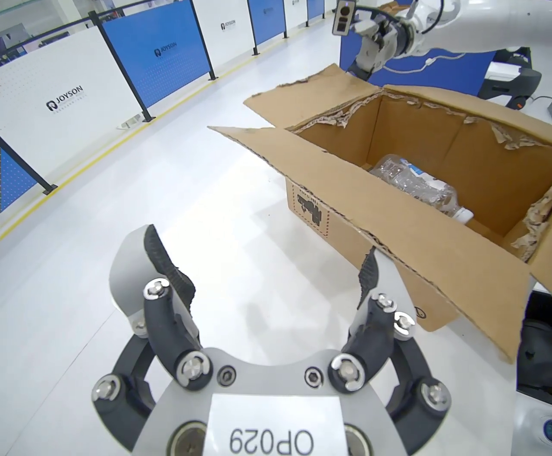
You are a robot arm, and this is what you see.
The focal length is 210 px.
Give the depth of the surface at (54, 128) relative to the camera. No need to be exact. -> 188 cm
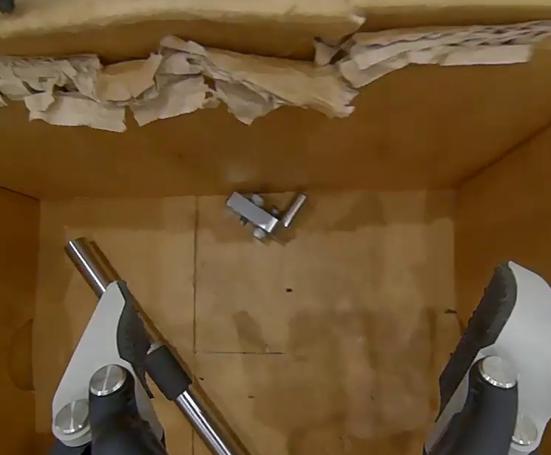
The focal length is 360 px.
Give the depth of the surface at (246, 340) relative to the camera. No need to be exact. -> 23 cm
